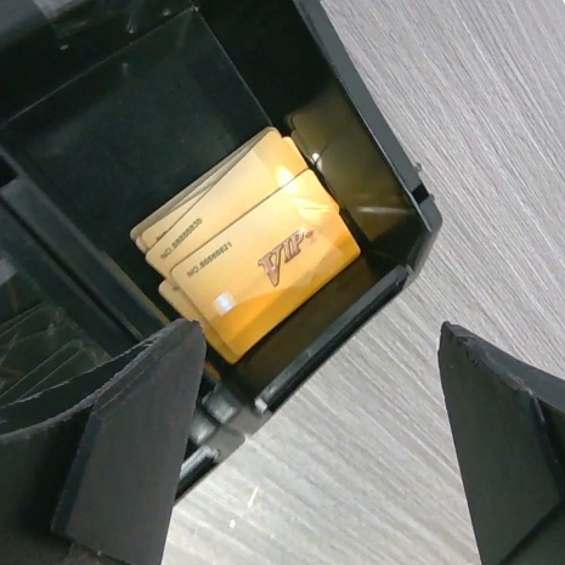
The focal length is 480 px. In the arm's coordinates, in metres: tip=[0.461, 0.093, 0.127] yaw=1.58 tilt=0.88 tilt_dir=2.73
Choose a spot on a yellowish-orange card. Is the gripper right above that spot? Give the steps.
Yellowish-orange card: pixel (276, 255)
Spot straight below the gripper: (238, 298)
Offset right in the image: about 0.020 m
Offset up in the image: about 0.020 m
Image right, in the arm's axes = (cos(yaw), sin(yaw)) = (cos(1.58), sin(1.58)) = (-0.009, 1.000)
Image up, in the arm's axes = (-sin(yaw), cos(yaw)) = (-1.000, -0.009)
Move = offset right * image right + offset up * image up = 0.020 * (-0.009, 1.000) + 0.020 * (-1.000, -0.009) = (-0.020, 0.020) m
Target = tip + move = (0.461, 0.093) + (-0.020, 0.020) = (0.441, 0.113) m
Distance to move = sqrt((-0.020)^2 + 0.020^2) = 0.028 m
Lined up (within 0.02 m)? 0.028 >= 0.02, so no
